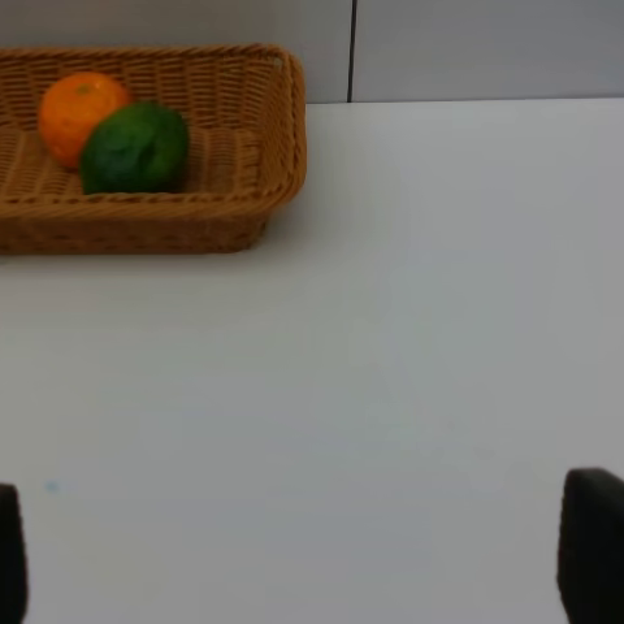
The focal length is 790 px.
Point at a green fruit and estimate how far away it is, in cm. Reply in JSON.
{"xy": [137, 148], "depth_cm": 52.3}
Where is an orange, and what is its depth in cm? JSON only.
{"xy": [85, 98], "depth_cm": 57.6}
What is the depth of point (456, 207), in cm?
57.9
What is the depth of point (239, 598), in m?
0.384
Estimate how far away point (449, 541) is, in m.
0.401
